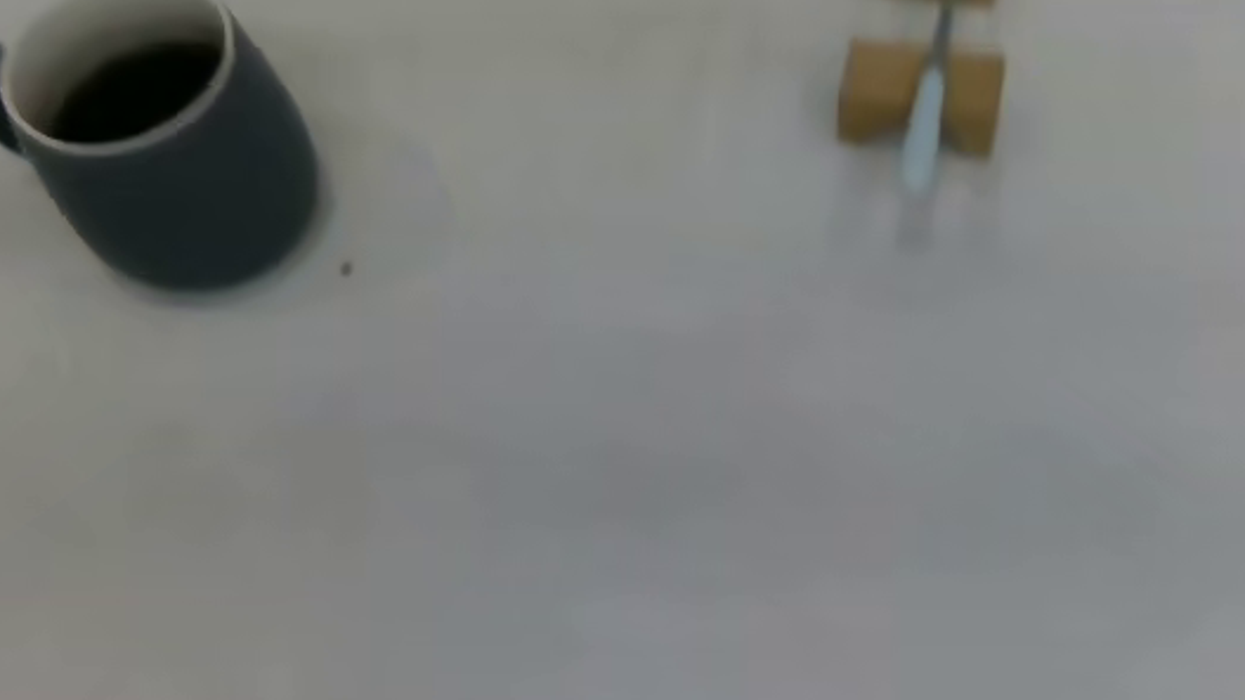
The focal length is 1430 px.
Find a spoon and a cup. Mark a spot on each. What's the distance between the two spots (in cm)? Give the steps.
Spoon: at (924, 121), depth: about 54.1 cm
Cup: at (190, 173), depth: about 49.2 cm
Difference across the image: about 25.8 cm
Depth difference = 54.1 - 49.2 = 4.9 cm
Straight-line distance = sqrt(difference across the image^2 + depth difference^2) = sqrt(25.8^2 + 4.9^2) = 26.3 cm
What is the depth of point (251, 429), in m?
0.528
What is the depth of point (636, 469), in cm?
51.8
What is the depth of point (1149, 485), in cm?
51.0
